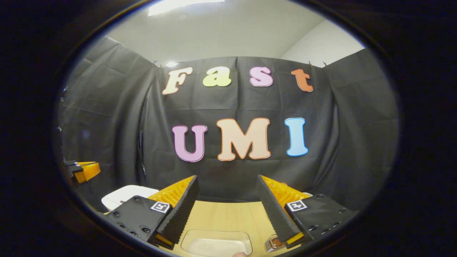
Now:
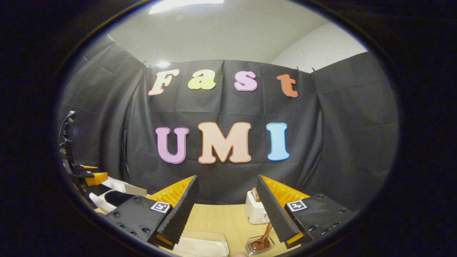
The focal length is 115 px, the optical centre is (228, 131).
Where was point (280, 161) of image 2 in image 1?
[299, 156]
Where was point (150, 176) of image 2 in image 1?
[167, 175]
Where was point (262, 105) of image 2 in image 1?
[279, 101]
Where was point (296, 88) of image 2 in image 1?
[311, 83]
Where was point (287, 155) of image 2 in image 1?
[305, 150]
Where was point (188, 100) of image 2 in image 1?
[204, 97]
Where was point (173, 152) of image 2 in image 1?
[191, 151]
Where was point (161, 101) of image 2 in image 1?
[176, 100]
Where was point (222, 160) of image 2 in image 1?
[242, 156]
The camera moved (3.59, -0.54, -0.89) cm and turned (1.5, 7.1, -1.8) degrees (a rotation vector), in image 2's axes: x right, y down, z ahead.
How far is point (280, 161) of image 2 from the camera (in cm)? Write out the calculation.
Same point in image 1: (299, 156)
Lens distortion: too large to triangulate
Depth by eye: about 76.5 cm
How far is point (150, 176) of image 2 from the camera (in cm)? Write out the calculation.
Same point in image 1: (167, 175)
Lens distortion: too large to triangulate
Depth by eye: about 64.8 cm
